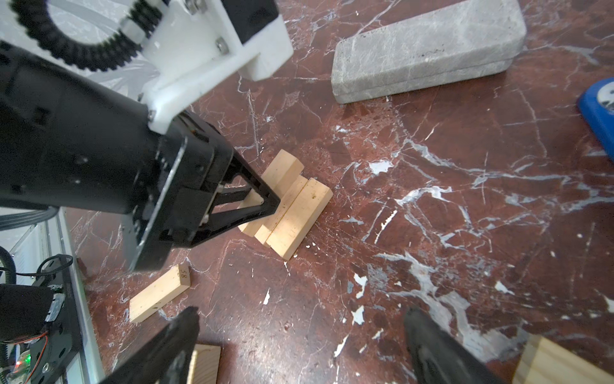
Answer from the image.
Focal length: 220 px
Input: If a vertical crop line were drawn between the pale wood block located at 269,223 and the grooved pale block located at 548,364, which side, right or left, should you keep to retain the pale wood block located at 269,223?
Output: left
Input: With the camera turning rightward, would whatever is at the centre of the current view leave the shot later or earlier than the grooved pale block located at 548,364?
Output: earlier
